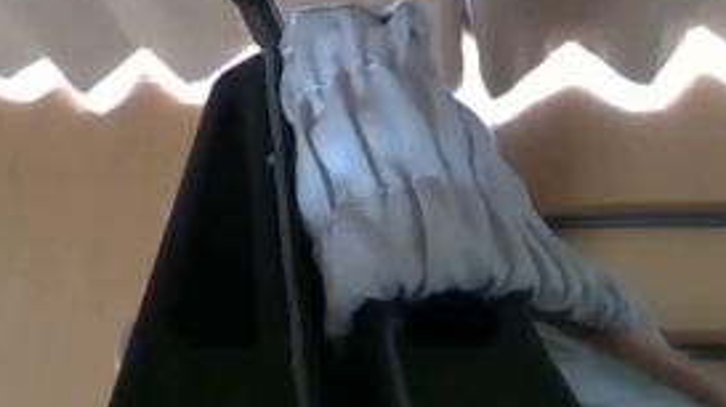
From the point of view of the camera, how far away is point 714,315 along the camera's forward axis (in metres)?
1.138

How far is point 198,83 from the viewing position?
4.403 ft

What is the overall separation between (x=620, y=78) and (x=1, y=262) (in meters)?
0.968

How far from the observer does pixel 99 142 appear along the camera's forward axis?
136.1 centimetres

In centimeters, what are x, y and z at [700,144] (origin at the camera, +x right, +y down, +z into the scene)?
(43.5, -8.1, 120.7)

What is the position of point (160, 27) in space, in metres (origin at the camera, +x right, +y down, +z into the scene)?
(-0.292, -0.253, 1.200)

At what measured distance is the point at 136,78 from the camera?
136.6cm

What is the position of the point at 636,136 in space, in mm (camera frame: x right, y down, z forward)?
(360, -93, 1224)

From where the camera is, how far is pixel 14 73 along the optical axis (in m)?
1.342

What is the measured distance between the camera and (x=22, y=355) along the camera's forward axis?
1270mm

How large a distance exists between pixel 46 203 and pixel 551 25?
2.661 ft

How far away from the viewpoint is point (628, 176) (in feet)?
3.976

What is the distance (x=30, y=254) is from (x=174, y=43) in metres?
0.410

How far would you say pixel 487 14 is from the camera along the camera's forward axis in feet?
3.481

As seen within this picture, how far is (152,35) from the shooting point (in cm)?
122.6

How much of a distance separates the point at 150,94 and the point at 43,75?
0.183m
